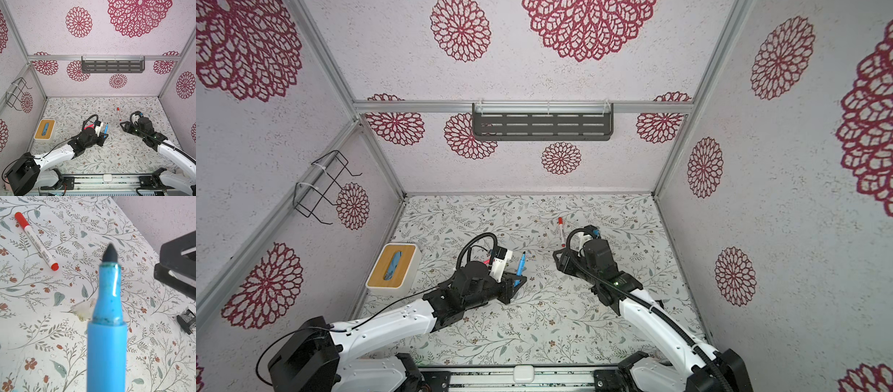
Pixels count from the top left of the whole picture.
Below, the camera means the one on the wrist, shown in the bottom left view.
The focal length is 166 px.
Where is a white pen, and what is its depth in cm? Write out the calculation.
Pixel: (36, 240)
Opposite edges: (16, 213), (56, 270)
Span in pixels = sqrt((56 - 16)^2 + (270 - 213)^2) = 70 px
True span ≈ 14.7 cm
Depth = focal length * true span / span in pixels = 166 * 14.7 / 70 = 34.9 cm
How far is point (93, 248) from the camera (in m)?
0.44
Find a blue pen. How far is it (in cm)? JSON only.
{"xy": [106, 355], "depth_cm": 5.8}
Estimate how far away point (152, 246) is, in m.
0.67
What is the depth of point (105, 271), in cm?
5.9
